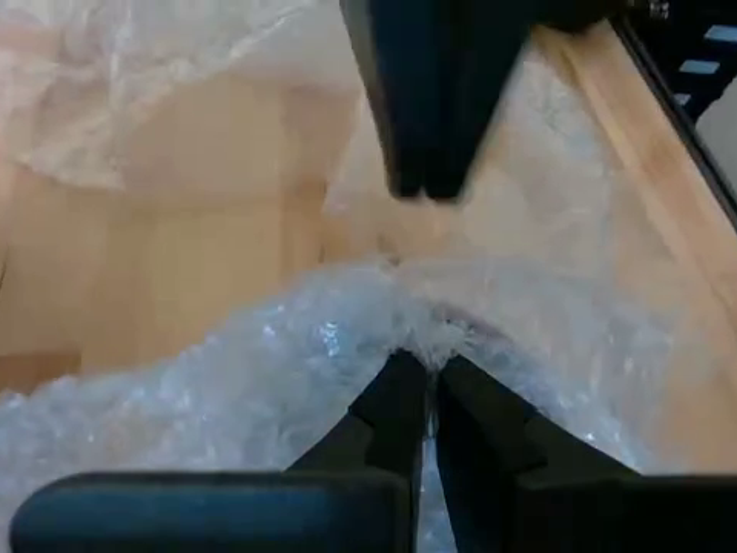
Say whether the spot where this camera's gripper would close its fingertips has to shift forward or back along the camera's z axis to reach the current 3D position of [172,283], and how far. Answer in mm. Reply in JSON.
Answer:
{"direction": "forward", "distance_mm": 126}

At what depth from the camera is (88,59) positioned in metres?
0.297

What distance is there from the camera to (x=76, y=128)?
26.9 cm

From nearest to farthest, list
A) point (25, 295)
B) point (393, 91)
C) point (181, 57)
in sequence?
point (393, 91), point (25, 295), point (181, 57)

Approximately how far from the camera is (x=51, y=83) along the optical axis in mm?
282

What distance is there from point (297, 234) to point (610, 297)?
17.5 cm

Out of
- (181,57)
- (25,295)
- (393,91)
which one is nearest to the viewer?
(393,91)

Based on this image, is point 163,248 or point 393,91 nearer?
point 393,91

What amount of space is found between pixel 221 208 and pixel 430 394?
20.1 centimetres

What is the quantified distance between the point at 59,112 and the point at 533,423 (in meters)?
0.300

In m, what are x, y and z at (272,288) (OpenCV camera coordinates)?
(-0.047, 0.006, 0.244)

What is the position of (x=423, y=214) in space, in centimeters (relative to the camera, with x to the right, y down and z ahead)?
(3.1, -3.5, 28.4)

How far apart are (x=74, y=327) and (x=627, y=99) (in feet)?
1.338

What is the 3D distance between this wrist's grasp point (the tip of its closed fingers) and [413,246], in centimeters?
16.7

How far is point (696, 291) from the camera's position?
29.6cm

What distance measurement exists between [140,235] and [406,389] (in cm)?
20.4

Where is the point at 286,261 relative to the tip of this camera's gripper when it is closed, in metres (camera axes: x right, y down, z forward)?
(-0.054, -0.028, 0.144)

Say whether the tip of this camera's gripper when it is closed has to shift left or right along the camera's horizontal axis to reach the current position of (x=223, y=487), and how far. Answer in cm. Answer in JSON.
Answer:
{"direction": "left", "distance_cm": 2.3}

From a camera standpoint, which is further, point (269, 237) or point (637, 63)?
point (637, 63)

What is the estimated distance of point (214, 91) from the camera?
0.304 m

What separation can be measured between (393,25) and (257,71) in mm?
280

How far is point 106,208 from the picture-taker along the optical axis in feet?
0.816

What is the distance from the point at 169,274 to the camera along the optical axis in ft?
0.779

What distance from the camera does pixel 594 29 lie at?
1.413ft

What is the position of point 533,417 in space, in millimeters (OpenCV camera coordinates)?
(24, 20, 71)

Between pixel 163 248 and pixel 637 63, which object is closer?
pixel 163 248

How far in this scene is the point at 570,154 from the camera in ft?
1.082
